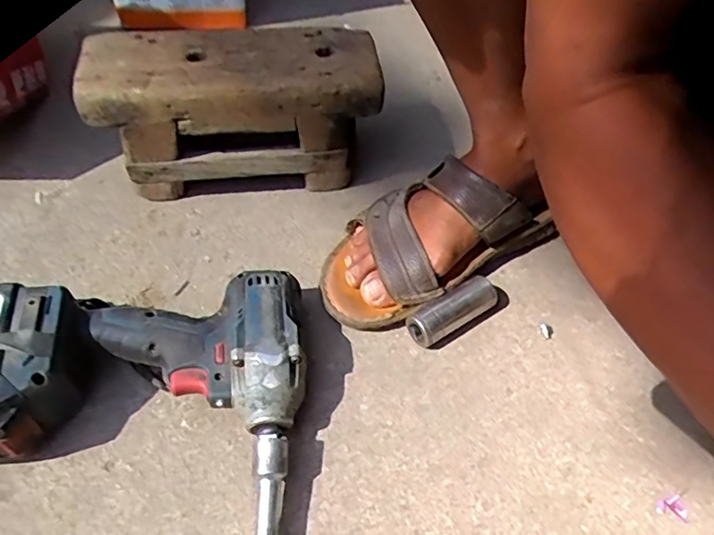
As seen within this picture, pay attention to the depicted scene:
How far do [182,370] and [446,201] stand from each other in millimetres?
250

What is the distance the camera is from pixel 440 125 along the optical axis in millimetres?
624

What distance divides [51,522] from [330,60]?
408 millimetres

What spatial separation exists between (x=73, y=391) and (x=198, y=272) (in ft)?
0.470

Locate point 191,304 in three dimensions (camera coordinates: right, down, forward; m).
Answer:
(-0.141, 0.031, 0.481)

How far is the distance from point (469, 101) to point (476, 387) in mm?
226

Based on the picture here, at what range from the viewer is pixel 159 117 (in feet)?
1.516

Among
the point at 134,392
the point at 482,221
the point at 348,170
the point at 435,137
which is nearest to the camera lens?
the point at 134,392

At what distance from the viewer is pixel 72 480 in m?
0.394

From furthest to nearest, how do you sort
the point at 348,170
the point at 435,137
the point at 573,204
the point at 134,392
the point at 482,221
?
the point at 435,137, the point at 348,170, the point at 482,221, the point at 134,392, the point at 573,204

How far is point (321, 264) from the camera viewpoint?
519 millimetres

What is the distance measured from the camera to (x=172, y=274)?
0.494m

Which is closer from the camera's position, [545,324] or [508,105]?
[508,105]

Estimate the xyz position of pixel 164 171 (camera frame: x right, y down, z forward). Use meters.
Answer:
(-0.171, -0.085, 0.503)

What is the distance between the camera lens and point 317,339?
0.473 metres

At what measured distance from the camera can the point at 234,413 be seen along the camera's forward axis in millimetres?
423

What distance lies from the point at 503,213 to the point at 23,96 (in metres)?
0.433

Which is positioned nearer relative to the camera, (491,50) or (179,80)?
(491,50)

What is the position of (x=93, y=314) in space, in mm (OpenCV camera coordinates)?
(-190, 34, 410)

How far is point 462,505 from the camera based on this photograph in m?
0.401

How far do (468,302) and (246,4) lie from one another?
42.0cm

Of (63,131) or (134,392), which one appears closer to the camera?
(134,392)

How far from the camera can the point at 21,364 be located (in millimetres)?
365
